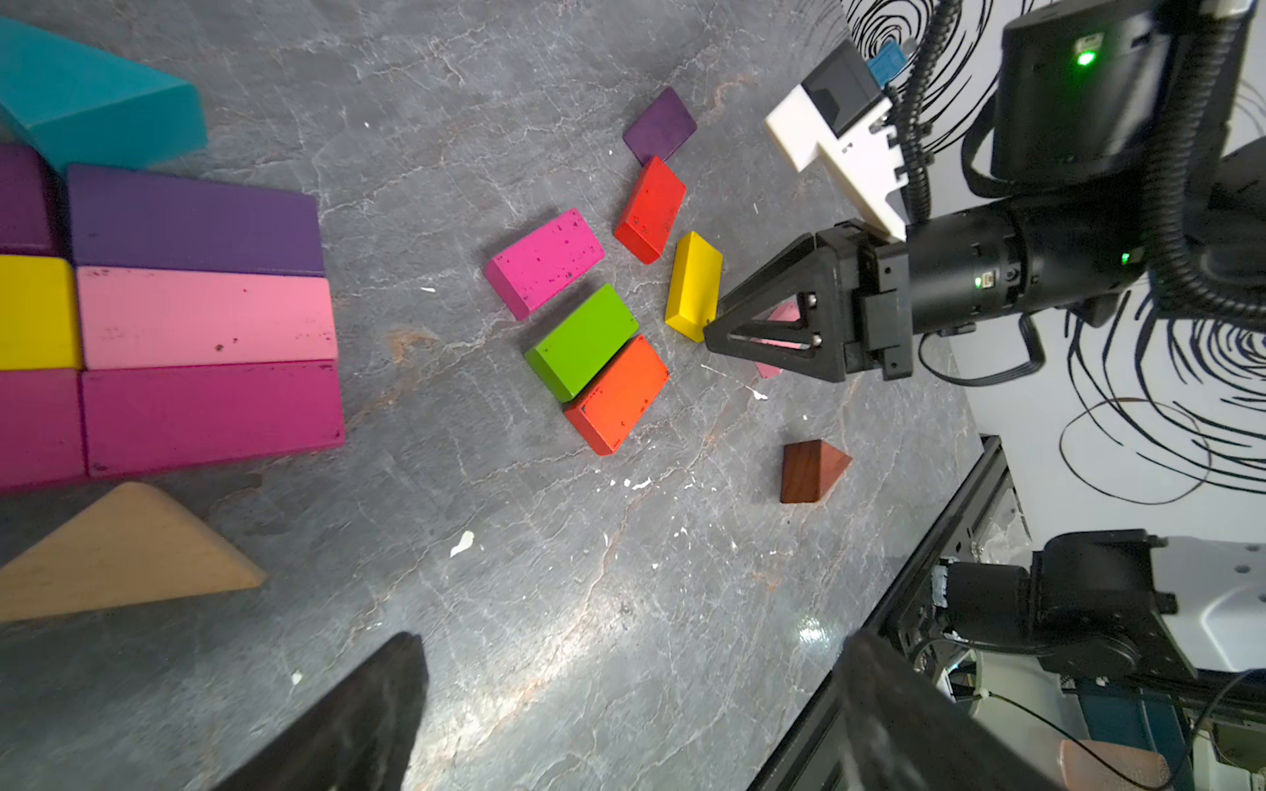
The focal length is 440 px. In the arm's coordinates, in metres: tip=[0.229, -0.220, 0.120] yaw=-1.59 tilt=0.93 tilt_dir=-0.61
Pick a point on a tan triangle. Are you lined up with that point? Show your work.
Tan triangle: pixel (134, 553)
Spot straight below the gripper: (465, 590)
Error right in the image: about -0.094 m
Error up in the image: about 0.018 m
Image right, in the arm's axes = (cos(yaw), sin(yaw)) = (cos(-1.59), sin(-1.59)) = (-0.019, -1.000)
Image up, in the arm's axes = (-sin(yaw), cos(yaw)) = (1.000, -0.019)
Move = error right * image right + error up * image up = -0.094 * (-0.019, -1.000) + 0.018 * (1.000, -0.019) = (0.020, 0.094) m
New position = tip + move = (0.229, -0.220) + (0.020, 0.094) = (0.249, -0.126) m
Distance to move = sqrt(0.020^2 + 0.094^2) = 0.096 m
Lined up (within 0.02 m)? 0.096 >= 0.02, so no
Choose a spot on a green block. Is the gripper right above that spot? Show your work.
Green block: pixel (582, 344)
Spot straight below the gripper: (465, 590)
Error right in the image: about 0.042 m
Error up in the image: about 0.106 m
Image right, in the arm's axes = (cos(yaw), sin(yaw)) = (cos(-1.59), sin(-1.59)) = (-0.019, -1.000)
Image up, in the arm's axes = (-sin(yaw), cos(yaw)) = (1.000, -0.019)
Move = error right * image right + error up * image up = 0.042 * (-0.019, -1.000) + 0.106 * (1.000, -0.019) = (0.105, -0.044) m
New position = tip + move = (0.229, -0.220) + (0.105, -0.044) = (0.334, -0.264) m
Distance to move = sqrt(0.105^2 + (-0.044)^2) = 0.114 m
Lined up (within 0.02 m)? 0.114 >= 0.02, so no
